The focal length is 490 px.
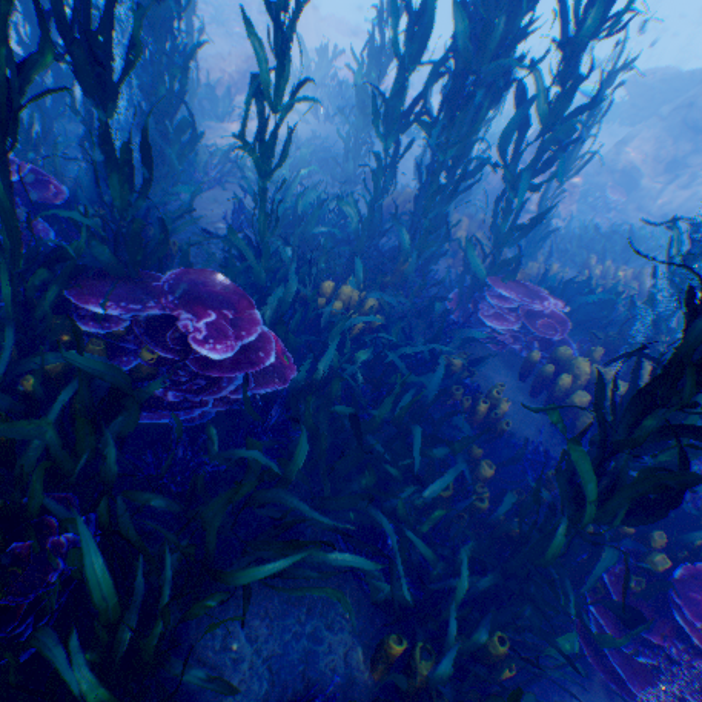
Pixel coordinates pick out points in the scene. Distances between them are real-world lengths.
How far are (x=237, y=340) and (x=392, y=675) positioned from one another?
103 inches

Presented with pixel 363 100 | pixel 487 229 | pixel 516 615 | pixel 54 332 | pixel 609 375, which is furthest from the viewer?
pixel 487 229

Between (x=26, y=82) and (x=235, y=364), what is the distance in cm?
230

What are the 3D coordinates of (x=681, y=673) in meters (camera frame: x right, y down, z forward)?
(2.49, 2.44, 3.95)

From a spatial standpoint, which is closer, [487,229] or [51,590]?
[51,590]

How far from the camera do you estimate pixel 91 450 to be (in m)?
3.15

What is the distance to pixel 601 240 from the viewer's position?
35.4 feet

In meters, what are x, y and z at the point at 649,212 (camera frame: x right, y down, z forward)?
(8.46, -3.97, 14.60)

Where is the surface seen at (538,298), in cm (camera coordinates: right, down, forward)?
(247, -70, 671)

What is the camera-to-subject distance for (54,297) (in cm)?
341

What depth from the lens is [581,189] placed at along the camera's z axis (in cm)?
1654

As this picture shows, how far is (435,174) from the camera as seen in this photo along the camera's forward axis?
6.28m

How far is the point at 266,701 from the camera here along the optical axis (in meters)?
3.08

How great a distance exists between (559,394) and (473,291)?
211cm

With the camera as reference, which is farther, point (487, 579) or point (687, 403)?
point (487, 579)

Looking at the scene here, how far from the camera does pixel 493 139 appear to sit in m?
16.3

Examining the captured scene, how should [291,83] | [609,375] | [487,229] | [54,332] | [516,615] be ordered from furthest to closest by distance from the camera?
[291,83], [487,229], [609,375], [516,615], [54,332]

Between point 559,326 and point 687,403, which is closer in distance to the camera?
point 687,403

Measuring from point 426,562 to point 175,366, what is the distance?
8.88 ft

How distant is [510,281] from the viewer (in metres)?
7.00

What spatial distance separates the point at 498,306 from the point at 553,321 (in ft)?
2.43

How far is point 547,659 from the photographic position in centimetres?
415

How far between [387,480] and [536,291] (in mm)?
3838
